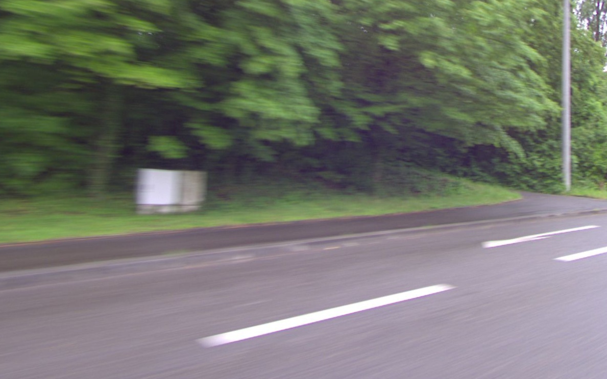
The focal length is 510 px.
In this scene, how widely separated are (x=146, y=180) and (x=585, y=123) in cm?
2197

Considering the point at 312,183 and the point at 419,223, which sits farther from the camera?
the point at 312,183

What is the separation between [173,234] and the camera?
9.61 metres

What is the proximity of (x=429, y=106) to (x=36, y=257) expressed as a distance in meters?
10.8

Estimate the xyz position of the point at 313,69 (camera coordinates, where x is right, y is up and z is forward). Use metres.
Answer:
(0.27, 2.90, 12.57)

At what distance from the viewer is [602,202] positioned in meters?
16.4

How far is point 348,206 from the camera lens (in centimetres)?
1338

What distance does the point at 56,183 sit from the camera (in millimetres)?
12084

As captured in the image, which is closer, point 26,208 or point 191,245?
point 191,245

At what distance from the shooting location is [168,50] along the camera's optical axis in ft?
44.8

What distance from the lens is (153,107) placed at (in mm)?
13503

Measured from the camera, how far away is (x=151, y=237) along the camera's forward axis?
9289mm

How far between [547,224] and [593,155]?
44.1 feet

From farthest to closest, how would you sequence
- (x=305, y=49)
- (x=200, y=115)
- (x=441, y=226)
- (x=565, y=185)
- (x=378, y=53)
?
1. (x=565, y=185)
2. (x=378, y=53)
3. (x=305, y=49)
4. (x=200, y=115)
5. (x=441, y=226)

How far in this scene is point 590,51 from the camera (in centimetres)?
2376

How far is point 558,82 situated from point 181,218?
2071 centimetres

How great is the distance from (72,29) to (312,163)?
8.81m

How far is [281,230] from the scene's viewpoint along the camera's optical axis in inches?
398

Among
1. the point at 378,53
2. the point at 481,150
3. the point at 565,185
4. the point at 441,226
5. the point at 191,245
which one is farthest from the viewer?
the point at 481,150

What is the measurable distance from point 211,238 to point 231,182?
6.01m

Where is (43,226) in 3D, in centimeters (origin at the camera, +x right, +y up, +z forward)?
(-480, -65, 1012)

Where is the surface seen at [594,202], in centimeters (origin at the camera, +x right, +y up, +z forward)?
(1007, -47, 1659)

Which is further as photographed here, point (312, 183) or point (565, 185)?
point (565, 185)
